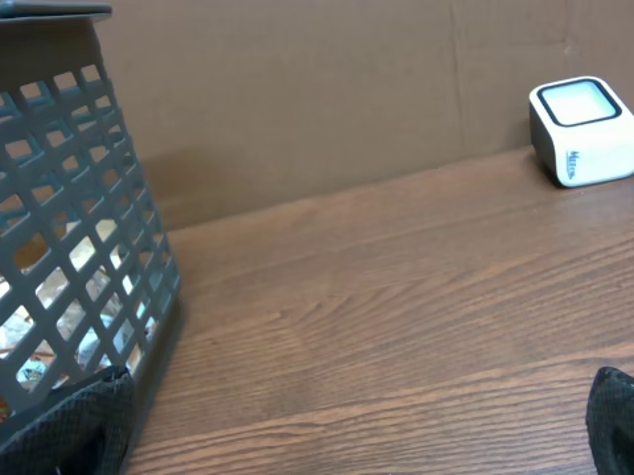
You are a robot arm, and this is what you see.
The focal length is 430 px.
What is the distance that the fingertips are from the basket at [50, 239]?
The gap is 9.0 in.

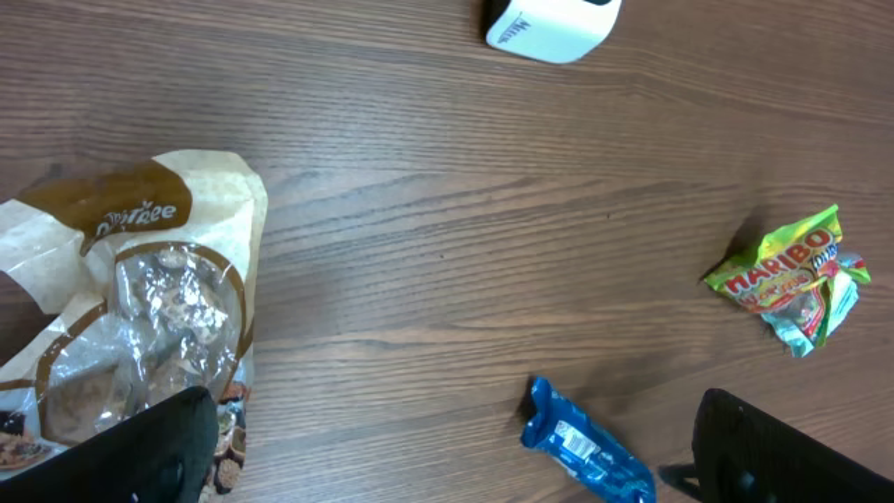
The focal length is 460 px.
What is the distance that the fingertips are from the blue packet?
The gap is 12.4 in.

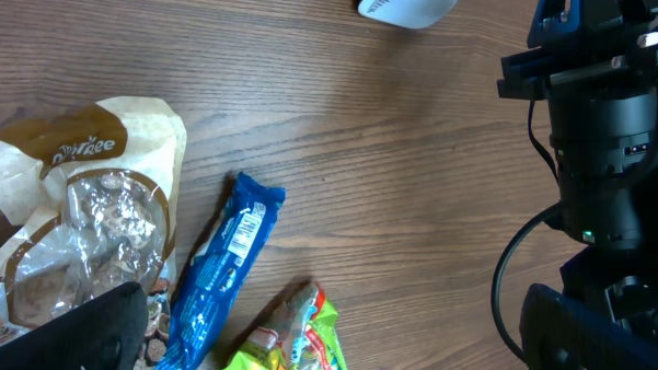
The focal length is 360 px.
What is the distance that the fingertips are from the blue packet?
The gap is 8.6 in.

